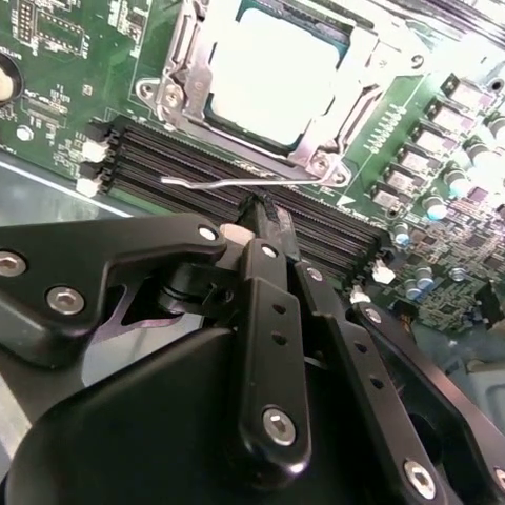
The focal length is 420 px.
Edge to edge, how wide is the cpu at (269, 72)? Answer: 0.05 m
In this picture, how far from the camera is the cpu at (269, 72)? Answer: 0.16 m
